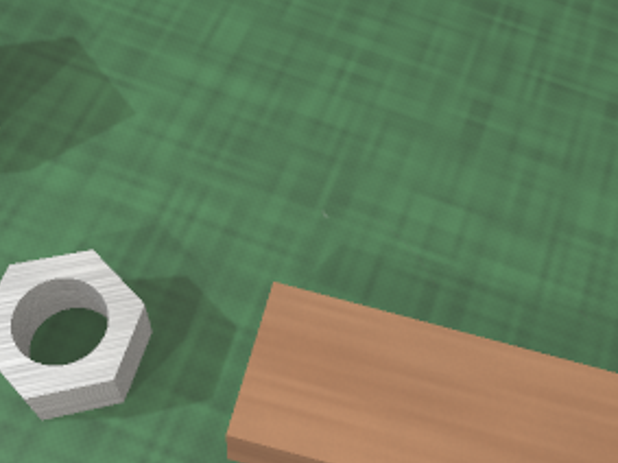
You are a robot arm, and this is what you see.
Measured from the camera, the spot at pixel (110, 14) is 24.2 cm away.
